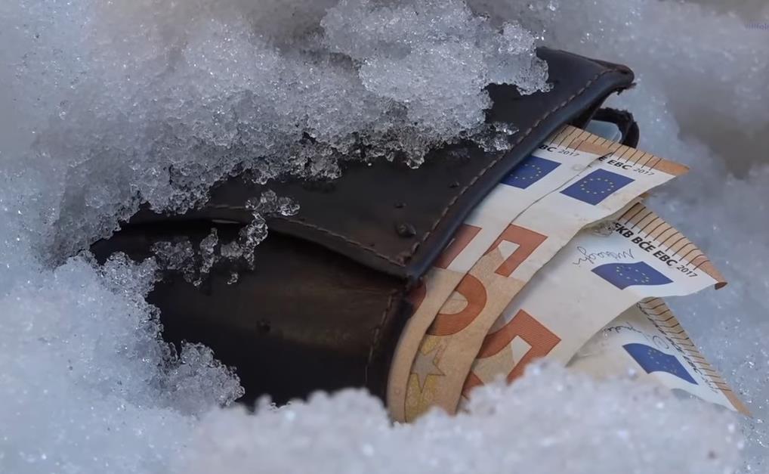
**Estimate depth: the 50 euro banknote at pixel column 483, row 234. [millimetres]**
Around 204 mm

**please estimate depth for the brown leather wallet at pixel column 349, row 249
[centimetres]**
Around 20.0 cm

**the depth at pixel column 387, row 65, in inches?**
Around 8.5 in

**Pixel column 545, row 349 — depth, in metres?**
Around 0.195 m

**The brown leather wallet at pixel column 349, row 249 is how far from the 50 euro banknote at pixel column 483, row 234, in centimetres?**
Around 2.4 cm

